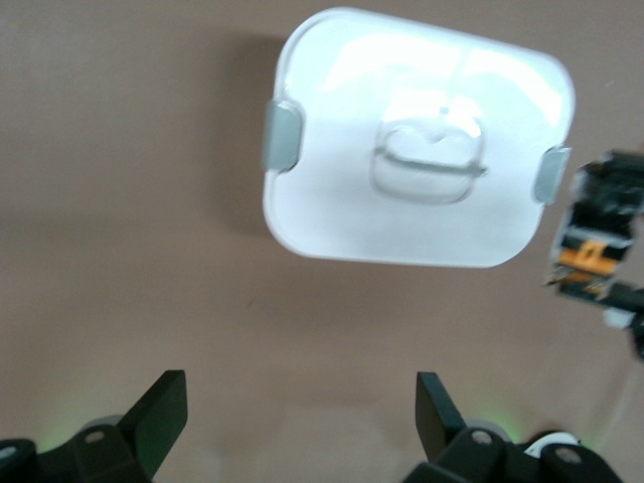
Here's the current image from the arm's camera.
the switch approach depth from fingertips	1.1 centimetres
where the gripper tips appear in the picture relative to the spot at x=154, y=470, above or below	above
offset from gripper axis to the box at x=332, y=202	1.7 centimetres to the right, then 8.5 centimetres up
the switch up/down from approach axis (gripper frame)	5.6 centimetres up
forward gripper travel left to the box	24.3 centimetres
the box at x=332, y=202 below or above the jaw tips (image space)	above
